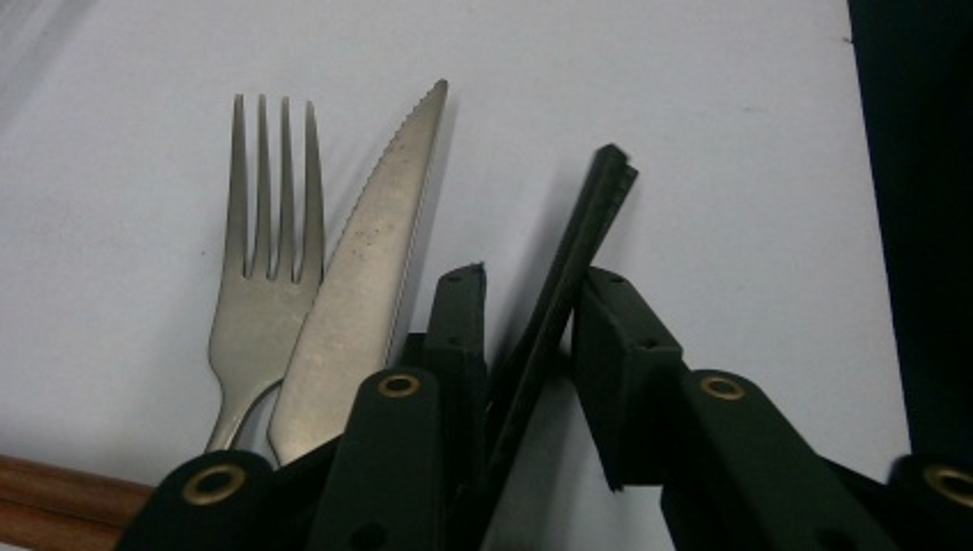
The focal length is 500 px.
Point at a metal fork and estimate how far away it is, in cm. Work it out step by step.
Location: (269, 292)
Opposite edges: (224, 271), (320, 282)
Size in the image = sqrt((320 - 224)**2 + (282 - 271)**2) = 97 px
True size ~ 2.3 cm
Depth = focal length * true size / size in the image = 500 * 2.3 / 97 = 11.9 cm
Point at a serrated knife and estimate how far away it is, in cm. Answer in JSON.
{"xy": [338, 354], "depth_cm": 10.6}
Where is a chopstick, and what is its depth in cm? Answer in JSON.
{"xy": [69, 510], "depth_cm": 8.5}
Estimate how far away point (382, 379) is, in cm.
7.0
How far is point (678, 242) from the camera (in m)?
0.120
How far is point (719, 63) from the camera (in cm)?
14.3
